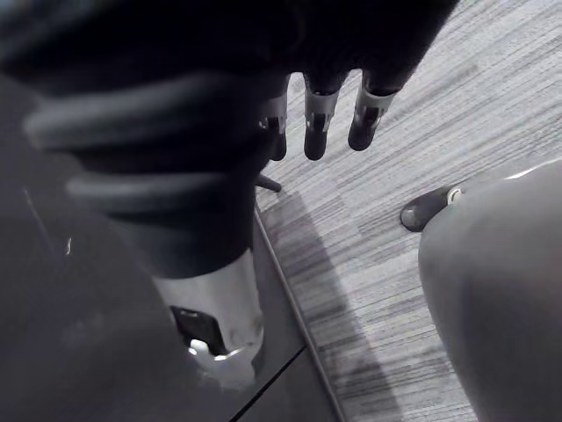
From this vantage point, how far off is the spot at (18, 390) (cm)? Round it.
14cm
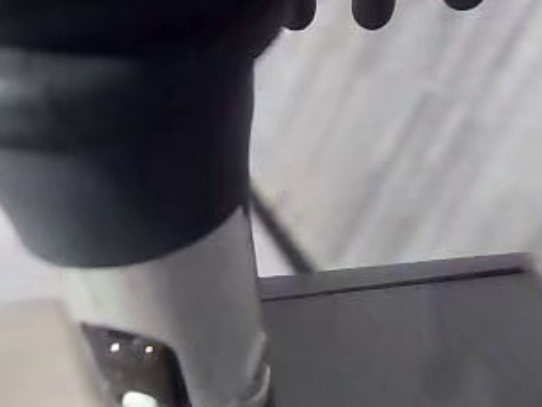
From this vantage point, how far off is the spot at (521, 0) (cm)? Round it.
75cm
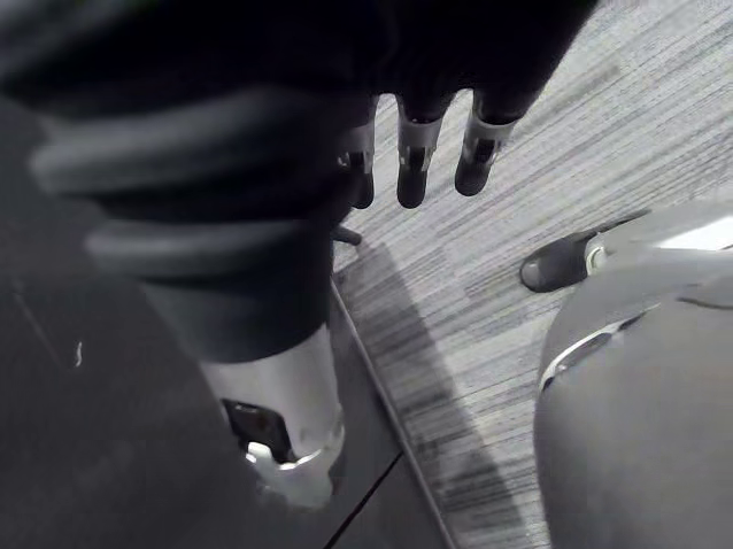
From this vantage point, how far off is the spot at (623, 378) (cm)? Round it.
11cm
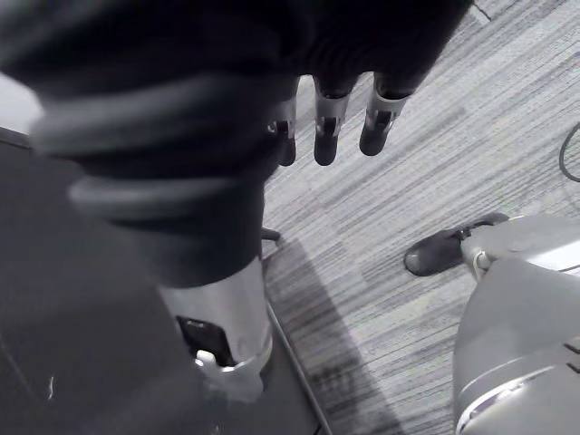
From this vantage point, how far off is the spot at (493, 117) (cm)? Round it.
53cm
